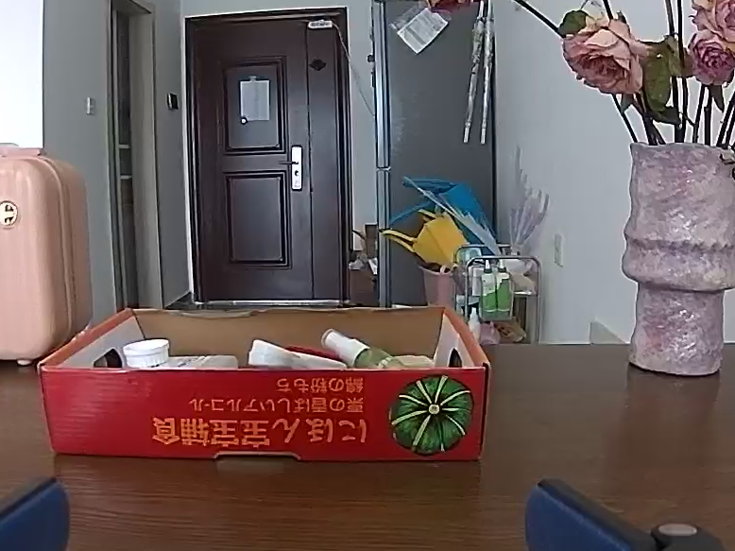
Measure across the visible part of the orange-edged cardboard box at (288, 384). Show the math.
True size ≈ 32.1 cm
Opposite edges: (42, 384), (487, 384)
Apparent size = 487 - 42 = 445 px
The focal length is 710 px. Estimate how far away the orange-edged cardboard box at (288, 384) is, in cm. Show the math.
Depth = focal length × true size / apparent size = 710 × 32.1 / 445 = 51.2 cm
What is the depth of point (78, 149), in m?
3.270
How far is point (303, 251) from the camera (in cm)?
506.1
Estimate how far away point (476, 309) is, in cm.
218.8
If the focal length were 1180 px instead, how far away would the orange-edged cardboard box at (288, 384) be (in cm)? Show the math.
Depth = focal length × true size / apparent size = 1180 × 32.1 / 445 = 85.1 cm
